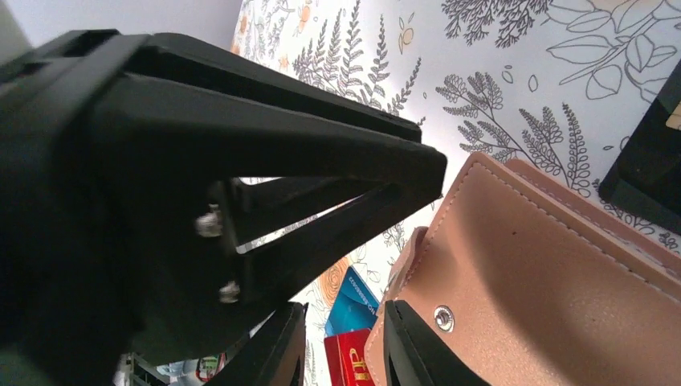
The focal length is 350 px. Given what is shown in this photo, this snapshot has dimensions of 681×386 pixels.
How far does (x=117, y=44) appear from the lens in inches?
3.15

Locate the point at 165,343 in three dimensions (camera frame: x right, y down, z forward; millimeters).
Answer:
(-41, 35, 80)

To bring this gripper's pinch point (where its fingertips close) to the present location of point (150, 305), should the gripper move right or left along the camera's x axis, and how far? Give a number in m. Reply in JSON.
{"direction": "left", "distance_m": 0.042}

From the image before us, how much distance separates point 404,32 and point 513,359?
5.71 inches

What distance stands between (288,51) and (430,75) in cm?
16.7

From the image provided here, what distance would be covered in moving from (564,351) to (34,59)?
0.136 m

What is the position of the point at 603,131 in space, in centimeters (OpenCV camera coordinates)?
(7.4, -1.8, 9.6)

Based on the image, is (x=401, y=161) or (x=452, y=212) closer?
(x=401, y=161)

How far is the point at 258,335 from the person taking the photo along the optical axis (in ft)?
0.233

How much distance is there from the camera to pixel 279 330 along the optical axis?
0.243ft

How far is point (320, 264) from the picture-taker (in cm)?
9.5

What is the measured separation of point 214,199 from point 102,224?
0.062 feet

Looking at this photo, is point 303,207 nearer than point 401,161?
No

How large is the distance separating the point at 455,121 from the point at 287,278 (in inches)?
3.68

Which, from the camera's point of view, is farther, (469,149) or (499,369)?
(469,149)

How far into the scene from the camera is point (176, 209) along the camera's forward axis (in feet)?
0.204

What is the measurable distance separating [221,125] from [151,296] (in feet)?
0.129

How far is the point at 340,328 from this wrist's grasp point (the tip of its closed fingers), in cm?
11.6

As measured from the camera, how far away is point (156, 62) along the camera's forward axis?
0.081m

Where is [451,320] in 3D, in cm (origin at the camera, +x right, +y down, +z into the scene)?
(3.5, 4.0, 11.1)

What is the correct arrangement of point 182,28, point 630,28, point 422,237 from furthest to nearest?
point 182,28, point 422,237, point 630,28

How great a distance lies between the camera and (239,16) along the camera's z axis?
40.5 cm

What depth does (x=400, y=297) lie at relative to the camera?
0.435 ft

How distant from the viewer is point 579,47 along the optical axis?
102 millimetres

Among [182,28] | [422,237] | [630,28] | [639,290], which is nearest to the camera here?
[639,290]

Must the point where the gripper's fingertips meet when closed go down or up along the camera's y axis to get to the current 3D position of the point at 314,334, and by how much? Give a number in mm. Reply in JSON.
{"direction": "down", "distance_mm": 59}

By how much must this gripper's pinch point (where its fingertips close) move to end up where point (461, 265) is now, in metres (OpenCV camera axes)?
(0.036, -0.012, 0.014)
